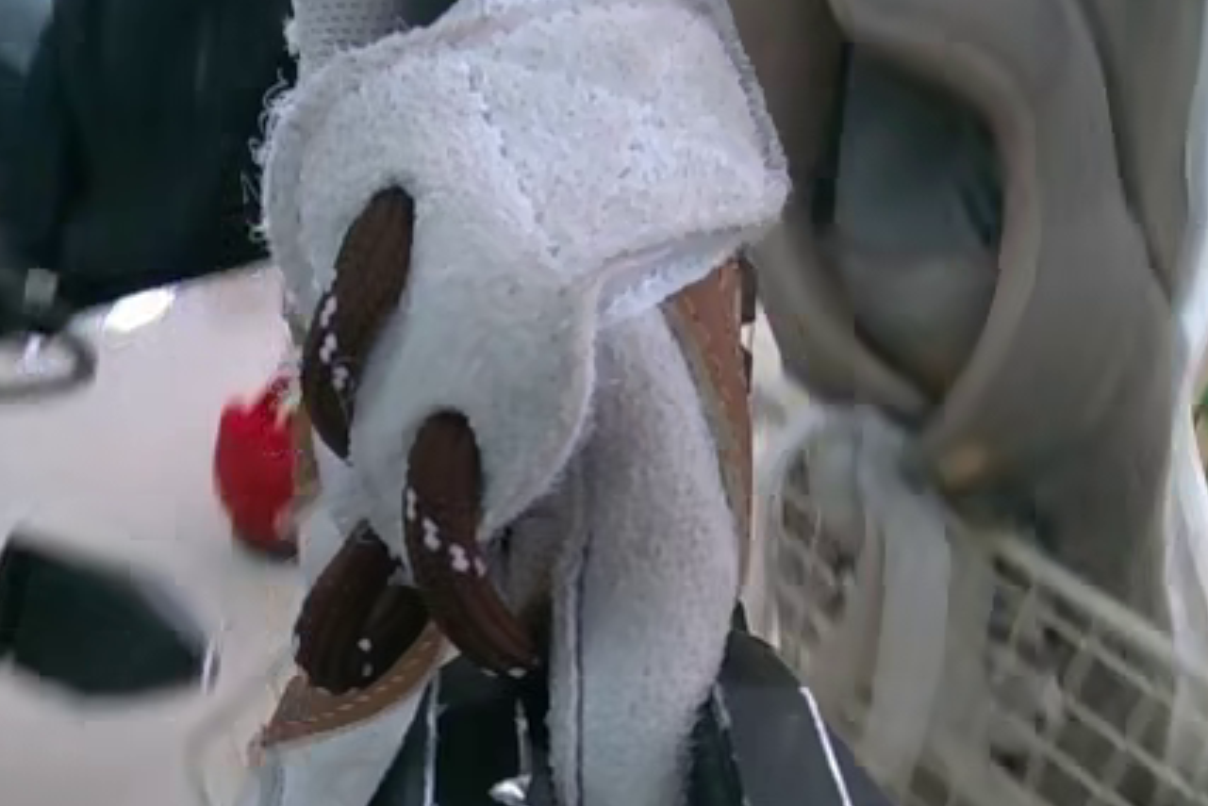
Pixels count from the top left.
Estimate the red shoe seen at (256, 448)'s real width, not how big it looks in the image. 33 mm.
